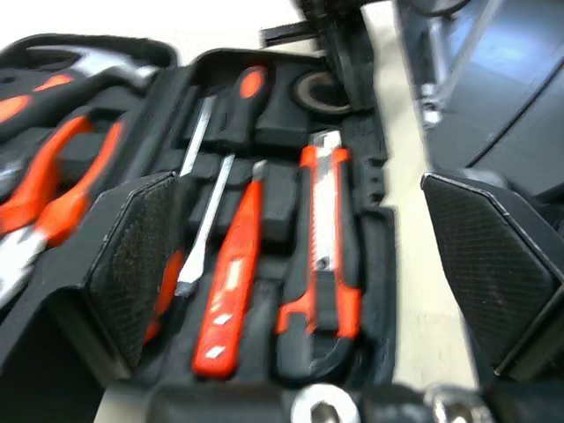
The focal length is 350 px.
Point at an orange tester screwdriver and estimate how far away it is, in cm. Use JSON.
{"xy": [222, 326], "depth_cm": 14.4}
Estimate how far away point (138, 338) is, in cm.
7.1
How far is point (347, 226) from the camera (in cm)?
17.5
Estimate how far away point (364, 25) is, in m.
0.217
